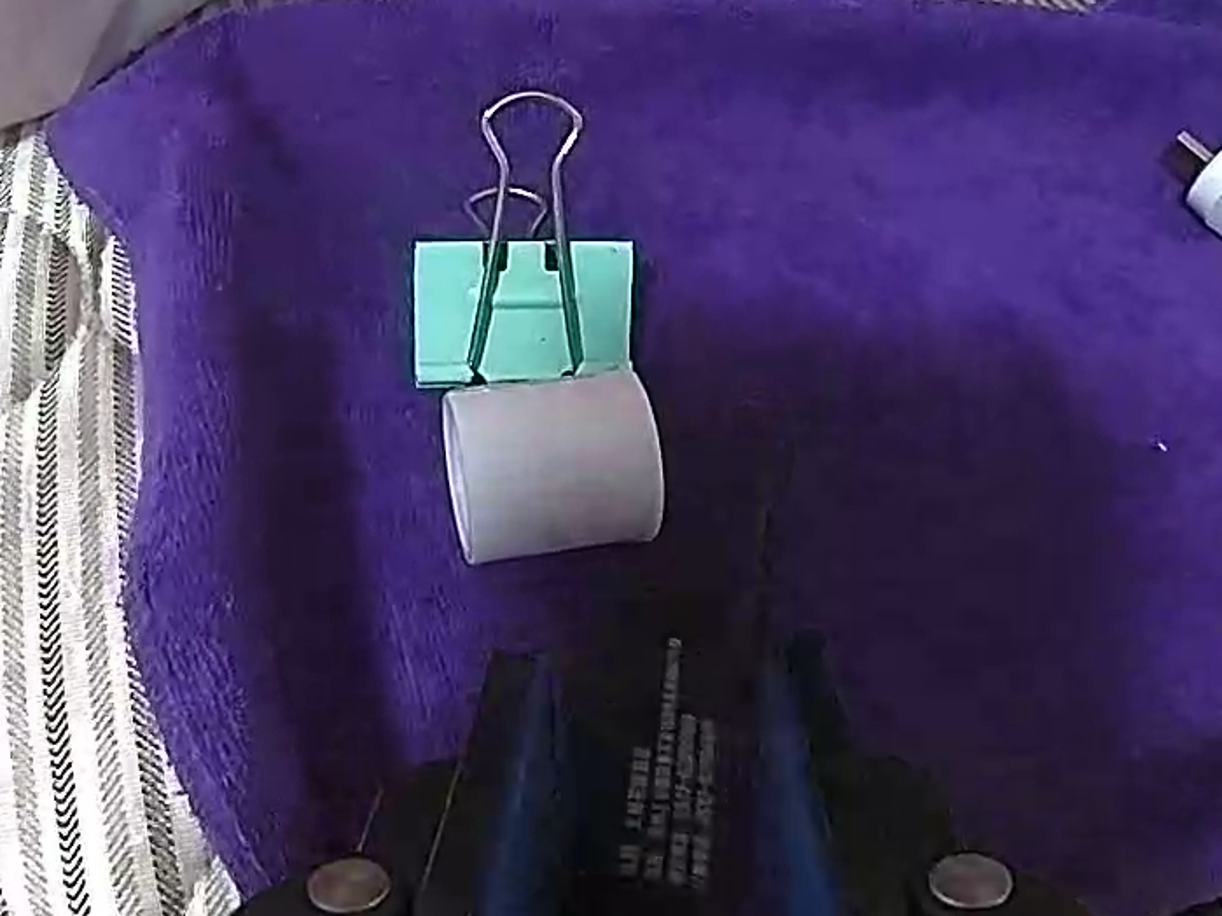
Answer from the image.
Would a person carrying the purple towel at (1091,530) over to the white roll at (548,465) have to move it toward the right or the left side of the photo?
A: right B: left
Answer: B
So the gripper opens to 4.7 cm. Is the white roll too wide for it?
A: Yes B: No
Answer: B
